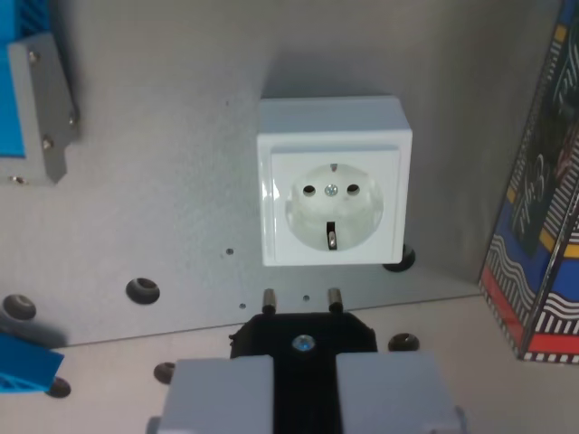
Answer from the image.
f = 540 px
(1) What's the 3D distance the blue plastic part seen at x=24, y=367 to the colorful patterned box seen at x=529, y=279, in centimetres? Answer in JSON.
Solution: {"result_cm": 25.9}
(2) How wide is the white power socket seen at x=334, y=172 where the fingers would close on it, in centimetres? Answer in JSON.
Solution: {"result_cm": 5.9}
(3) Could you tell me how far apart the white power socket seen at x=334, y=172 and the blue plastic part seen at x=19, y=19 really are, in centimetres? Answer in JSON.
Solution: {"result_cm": 13.5}
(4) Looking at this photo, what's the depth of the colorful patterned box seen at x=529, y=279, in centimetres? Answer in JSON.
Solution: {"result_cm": 24.0}
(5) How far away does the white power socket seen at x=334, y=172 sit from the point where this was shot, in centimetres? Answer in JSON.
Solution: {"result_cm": 21.9}
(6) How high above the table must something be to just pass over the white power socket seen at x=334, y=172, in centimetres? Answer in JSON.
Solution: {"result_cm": 5.2}
